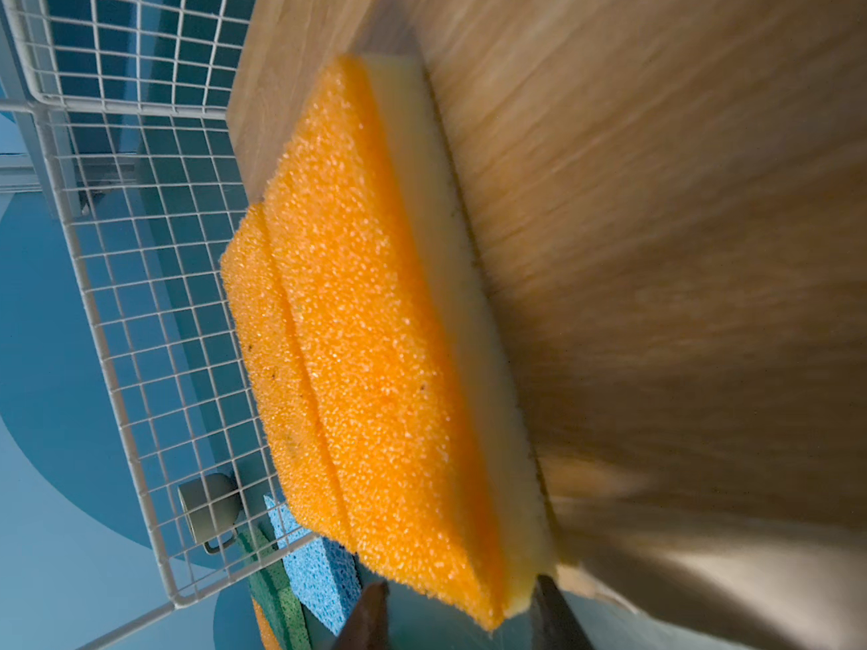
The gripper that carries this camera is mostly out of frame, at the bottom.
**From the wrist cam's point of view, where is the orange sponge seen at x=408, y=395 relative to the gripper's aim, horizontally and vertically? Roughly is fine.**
left: 1 centimetre; up: 4 centimetres

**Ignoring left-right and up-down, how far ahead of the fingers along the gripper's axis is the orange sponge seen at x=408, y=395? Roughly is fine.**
2 centimetres

